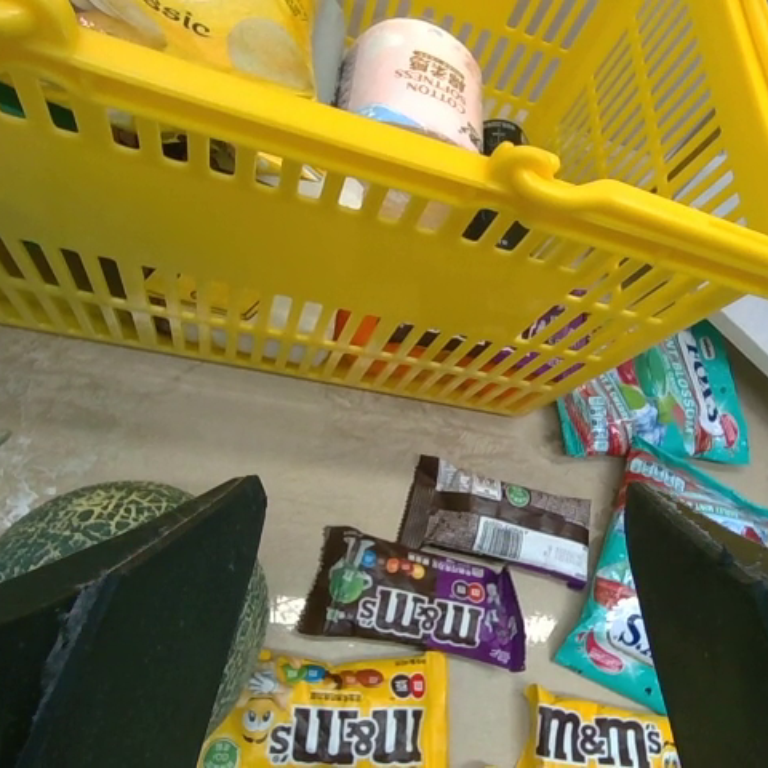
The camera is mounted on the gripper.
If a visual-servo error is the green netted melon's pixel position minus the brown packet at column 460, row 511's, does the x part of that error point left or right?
left
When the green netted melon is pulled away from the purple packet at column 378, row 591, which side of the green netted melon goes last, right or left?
right
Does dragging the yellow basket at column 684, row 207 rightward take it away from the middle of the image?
yes
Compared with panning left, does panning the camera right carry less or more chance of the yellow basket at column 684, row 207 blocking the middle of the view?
more
